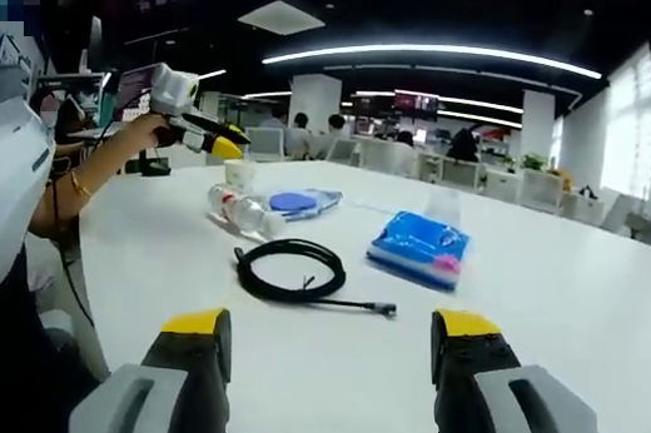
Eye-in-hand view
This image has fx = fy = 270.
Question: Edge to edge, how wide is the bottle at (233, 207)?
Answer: 49 mm

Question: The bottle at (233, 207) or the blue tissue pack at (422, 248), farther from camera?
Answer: the bottle

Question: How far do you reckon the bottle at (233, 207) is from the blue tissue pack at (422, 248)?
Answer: 284 mm

